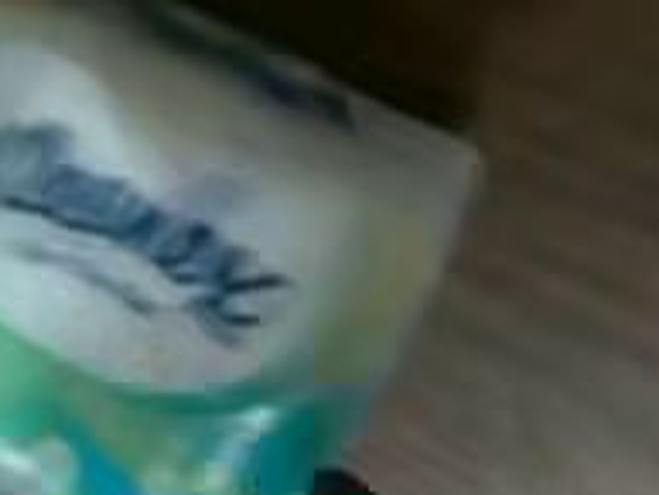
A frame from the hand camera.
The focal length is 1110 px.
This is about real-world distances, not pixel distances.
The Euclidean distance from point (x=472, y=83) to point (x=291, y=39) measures 0.7 in.
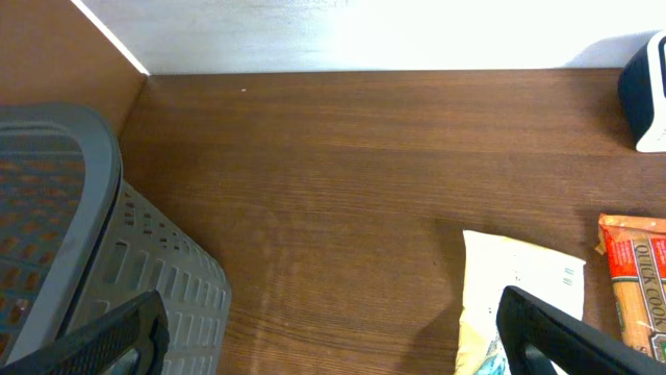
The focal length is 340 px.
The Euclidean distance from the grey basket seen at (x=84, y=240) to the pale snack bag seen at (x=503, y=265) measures 14.0 in.
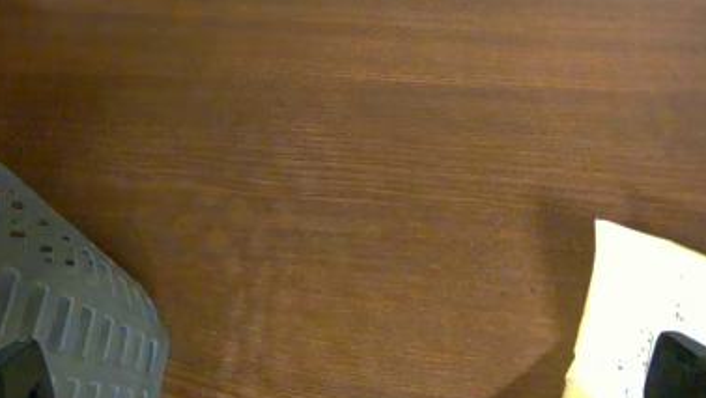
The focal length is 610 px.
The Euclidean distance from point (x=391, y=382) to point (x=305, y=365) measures 2.4 in.
